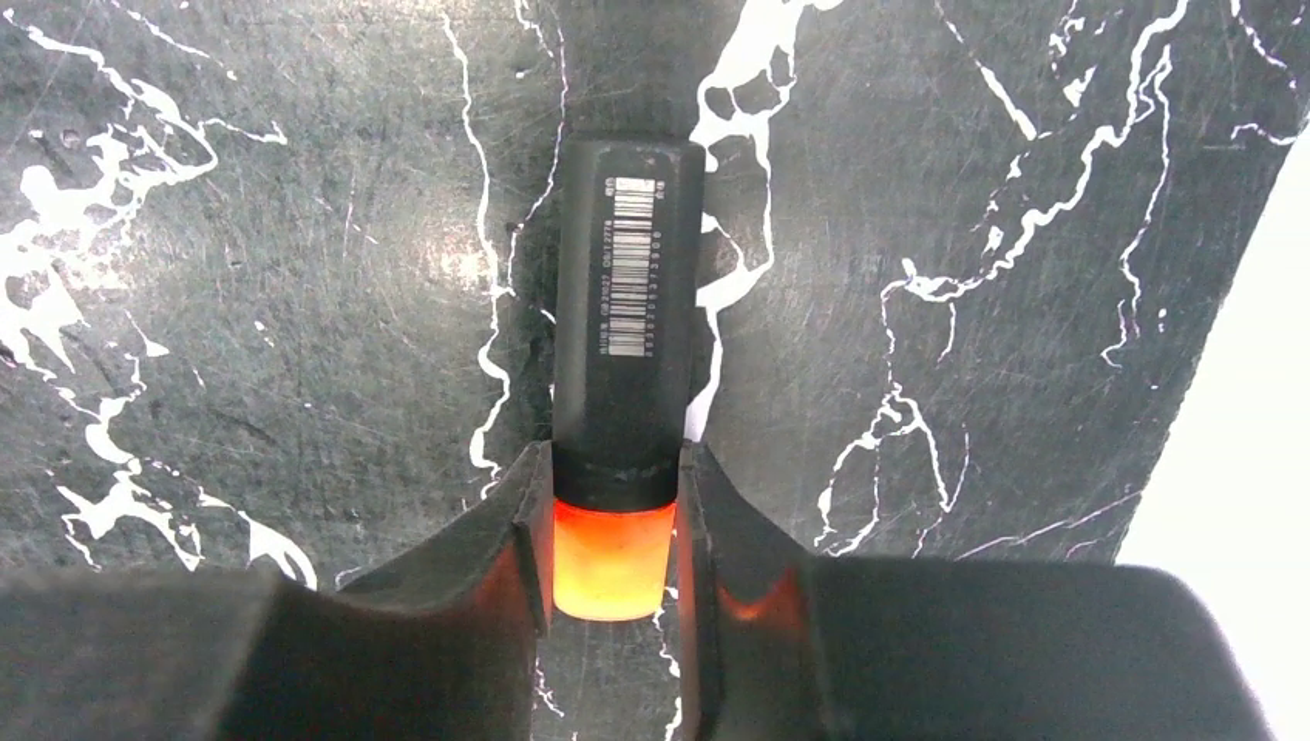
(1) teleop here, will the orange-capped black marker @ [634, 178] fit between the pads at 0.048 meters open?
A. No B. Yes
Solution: B.
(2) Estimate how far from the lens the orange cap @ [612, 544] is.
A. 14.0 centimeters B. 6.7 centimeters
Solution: A.
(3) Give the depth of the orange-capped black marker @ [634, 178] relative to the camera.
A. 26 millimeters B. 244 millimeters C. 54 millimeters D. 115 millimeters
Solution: D.
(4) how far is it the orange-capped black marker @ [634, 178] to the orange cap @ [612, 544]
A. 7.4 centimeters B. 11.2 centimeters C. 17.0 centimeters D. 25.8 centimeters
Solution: A.
